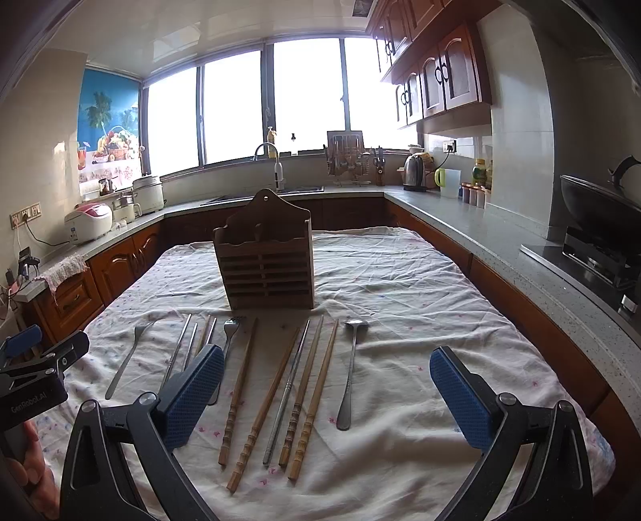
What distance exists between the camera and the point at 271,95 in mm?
1669

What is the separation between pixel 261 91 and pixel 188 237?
140.1 centimetres

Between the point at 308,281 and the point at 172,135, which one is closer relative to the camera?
the point at 308,281

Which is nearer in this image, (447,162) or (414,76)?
(414,76)

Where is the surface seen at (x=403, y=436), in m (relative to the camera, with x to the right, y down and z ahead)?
(0.067, 0.140, 0.173)

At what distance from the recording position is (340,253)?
1.964 ft

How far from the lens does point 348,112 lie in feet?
5.745

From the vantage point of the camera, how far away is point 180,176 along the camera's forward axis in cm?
180.0

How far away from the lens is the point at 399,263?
20.84 inches

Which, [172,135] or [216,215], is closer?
[216,215]

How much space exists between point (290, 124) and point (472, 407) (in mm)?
2197

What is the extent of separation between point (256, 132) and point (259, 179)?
477mm

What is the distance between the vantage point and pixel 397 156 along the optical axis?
1.698 metres

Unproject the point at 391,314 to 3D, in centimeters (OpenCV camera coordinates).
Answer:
(9.8, 5.9, 35.9)

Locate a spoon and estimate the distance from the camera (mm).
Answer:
[351,372], 260 mm

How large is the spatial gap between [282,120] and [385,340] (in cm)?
207.0

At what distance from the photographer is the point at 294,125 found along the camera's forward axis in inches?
70.69

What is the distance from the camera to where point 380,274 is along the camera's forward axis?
48.2 centimetres
